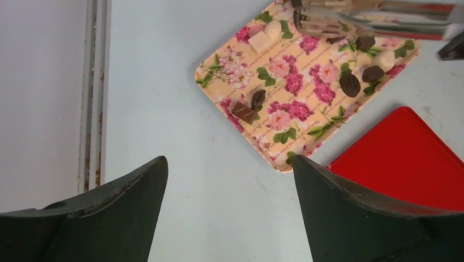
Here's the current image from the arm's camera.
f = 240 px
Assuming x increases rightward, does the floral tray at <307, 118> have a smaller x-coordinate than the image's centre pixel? no
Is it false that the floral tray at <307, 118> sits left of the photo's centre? yes
